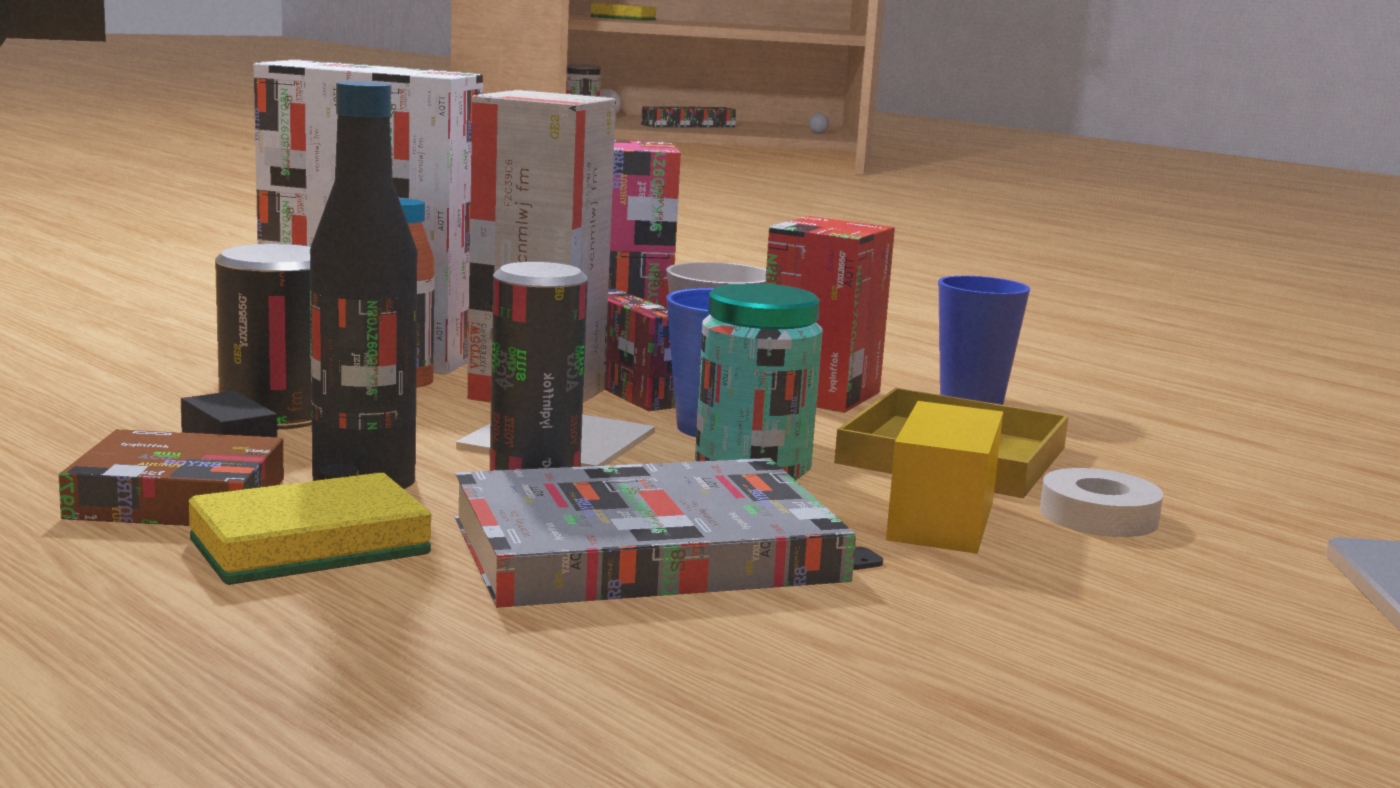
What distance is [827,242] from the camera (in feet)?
3.557

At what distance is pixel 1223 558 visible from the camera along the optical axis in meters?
0.859

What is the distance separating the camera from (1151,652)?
0.729 meters

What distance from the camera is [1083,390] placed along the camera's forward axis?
3.971 ft

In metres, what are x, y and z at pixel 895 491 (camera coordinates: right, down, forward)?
(0.109, 0.054, 0.848)

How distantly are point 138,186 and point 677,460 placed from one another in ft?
4.090

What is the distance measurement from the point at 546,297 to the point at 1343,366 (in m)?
0.823

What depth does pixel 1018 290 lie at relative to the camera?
1144 mm

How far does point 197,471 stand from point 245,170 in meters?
1.428

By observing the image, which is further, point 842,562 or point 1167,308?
point 1167,308

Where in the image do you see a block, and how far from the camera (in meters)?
(944, 476), 0.838 meters

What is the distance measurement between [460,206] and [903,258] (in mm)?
747

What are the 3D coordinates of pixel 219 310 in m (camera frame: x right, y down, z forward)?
(-0.309, -0.054, 0.981)

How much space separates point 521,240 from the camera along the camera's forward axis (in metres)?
1.043

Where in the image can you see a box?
(845, 296)

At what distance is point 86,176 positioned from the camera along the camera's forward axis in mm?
2015

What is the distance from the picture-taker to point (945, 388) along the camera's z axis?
1142 millimetres

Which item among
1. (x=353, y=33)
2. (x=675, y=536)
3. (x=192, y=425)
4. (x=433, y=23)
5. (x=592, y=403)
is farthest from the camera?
(x=353, y=33)

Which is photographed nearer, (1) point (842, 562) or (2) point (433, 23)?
(1) point (842, 562)
